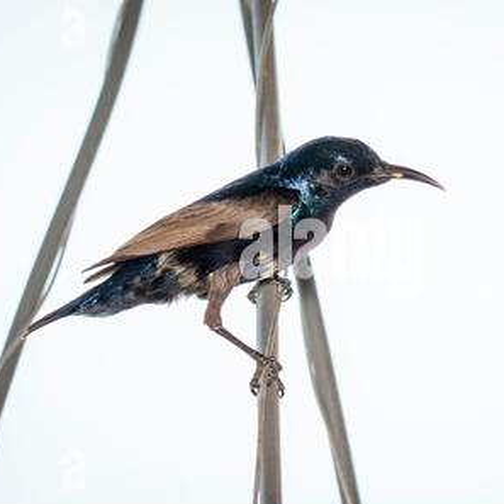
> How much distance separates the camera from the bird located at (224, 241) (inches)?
10.8
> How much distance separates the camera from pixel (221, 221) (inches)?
10.8
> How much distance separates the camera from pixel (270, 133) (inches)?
10.4
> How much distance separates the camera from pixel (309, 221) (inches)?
11.1
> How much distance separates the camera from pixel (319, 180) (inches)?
11.0
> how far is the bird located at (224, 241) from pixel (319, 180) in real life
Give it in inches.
1.0
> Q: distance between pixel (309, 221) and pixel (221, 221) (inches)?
0.8
